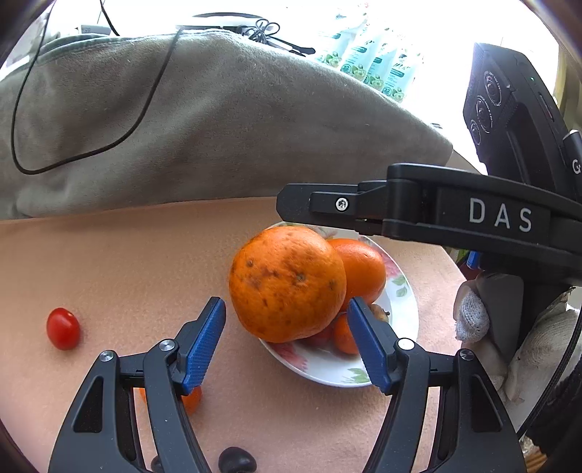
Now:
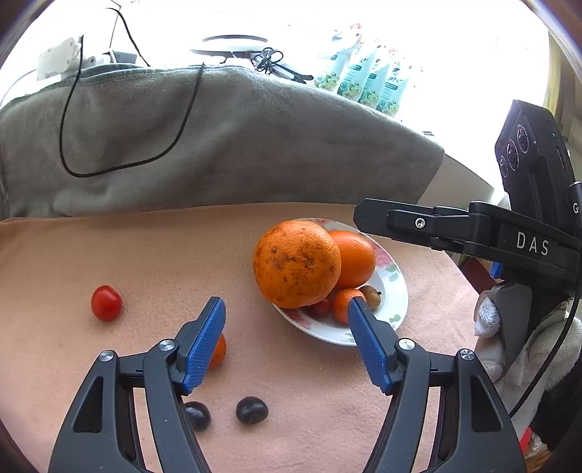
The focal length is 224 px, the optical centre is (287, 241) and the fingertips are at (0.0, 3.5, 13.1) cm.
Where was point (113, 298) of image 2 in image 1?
[68, 323]
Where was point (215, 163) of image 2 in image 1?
[188, 149]
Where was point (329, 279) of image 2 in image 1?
[328, 300]
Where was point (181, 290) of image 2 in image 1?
[146, 312]
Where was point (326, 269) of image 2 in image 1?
[324, 287]
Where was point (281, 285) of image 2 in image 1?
[260, 311]
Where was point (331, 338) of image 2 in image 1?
[331, 377]
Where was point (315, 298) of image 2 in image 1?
[311, 328]
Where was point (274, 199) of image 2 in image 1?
[262, 194]
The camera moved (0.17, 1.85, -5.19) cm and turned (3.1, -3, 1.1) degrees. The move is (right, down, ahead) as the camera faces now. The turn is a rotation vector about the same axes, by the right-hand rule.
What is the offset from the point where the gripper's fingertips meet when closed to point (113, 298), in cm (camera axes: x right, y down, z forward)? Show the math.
Same point in image 1: (68, 323)
Lens distortion: too large to triangulate
Depth ≈ 15.0 cm
Right of the camera ≈ -15.4 cm
Down from the camera ≈ 5.0 cm
Offset = (right, down, depth) − fingertips = (-15.4, 5.0, 15.0) − (0.0, 3.5, 13.1) = (-15.4, 1.5, 1.9) cm
Between the fingers? no
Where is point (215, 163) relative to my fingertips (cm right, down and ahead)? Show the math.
Same point in image 1: (188, 149)
Lens distortion: too large to triangulate
Depth ≈ 23.5 cm
Right of the camera ≈ -8.2 cm
Down from the camera ≈ -9.0 cm
Offset = (right, down, depth) − fingertips = (-8.2, -9.0, 23.5) − (0.0, 3.5, 13.1) = (-8.2, -12.5, 10.4) cm
Between the fingers? no
